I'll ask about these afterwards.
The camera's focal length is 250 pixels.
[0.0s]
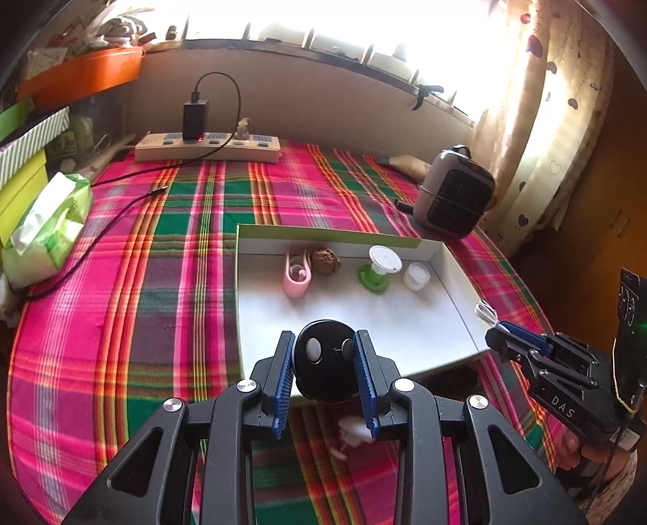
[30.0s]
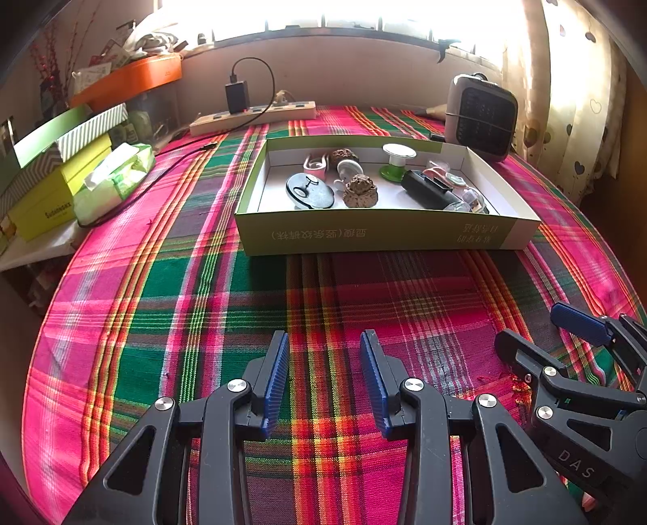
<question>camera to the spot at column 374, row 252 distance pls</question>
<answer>171 mm</answer>
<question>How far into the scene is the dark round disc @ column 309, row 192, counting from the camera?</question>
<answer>185 mm</answer>
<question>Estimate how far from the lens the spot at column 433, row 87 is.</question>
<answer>469 mm</answer>
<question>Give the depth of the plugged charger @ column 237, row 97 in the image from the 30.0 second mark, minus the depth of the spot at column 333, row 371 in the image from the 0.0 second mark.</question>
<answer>263 mm</answer>
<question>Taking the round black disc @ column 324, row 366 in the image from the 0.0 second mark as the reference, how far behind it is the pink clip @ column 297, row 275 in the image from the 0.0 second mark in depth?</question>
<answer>108 mm</answer>
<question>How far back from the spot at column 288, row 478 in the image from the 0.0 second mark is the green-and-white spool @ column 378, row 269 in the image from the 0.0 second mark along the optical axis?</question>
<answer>116 mm</answer>
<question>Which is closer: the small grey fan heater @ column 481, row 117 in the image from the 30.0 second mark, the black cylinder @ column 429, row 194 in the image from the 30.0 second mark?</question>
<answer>The black cylinder</answer>
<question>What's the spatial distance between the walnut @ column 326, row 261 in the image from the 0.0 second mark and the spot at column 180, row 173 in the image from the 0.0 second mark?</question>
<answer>264 mm</answer>
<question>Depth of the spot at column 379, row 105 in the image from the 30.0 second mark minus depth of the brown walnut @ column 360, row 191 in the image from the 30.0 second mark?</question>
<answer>337 mm</answer>
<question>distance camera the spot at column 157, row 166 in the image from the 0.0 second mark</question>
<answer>299 mm</answer>
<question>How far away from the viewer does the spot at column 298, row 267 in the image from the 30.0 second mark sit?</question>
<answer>163 mm</answer>
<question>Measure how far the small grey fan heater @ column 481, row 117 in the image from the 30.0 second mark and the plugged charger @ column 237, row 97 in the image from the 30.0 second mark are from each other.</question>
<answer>429 mm</answer>
